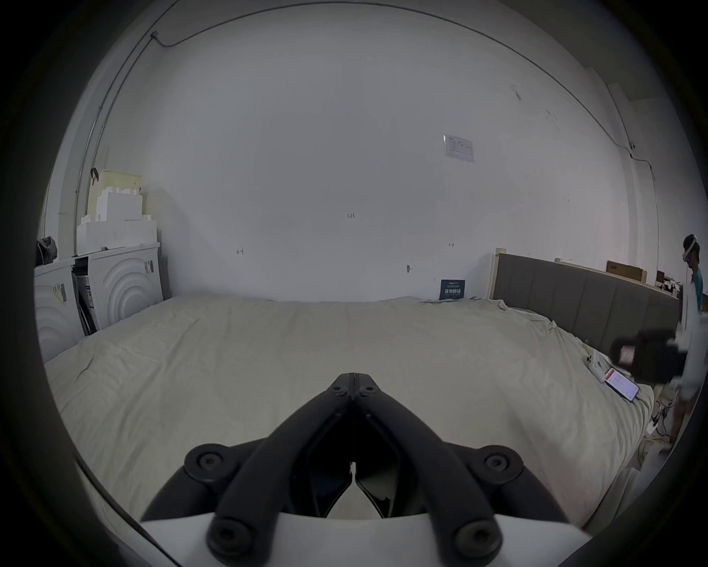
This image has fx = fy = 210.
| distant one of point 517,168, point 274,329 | point 517,168 |
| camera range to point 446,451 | 0.05 metres |
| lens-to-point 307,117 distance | 0.95 metres |
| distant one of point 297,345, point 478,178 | point 478,178 |
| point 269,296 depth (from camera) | 1.16 metres |
